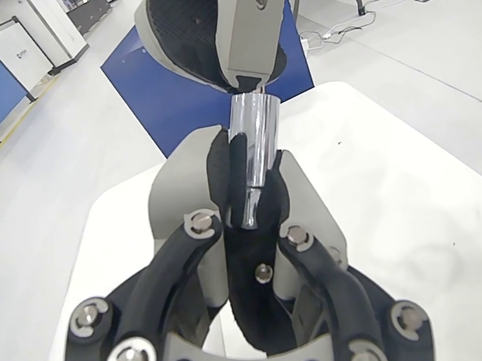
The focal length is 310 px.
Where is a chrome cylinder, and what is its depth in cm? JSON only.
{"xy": [253, 115], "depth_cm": 11.4}
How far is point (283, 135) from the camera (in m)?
0.583
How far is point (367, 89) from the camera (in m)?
1.689
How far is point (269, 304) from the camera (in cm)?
10.2
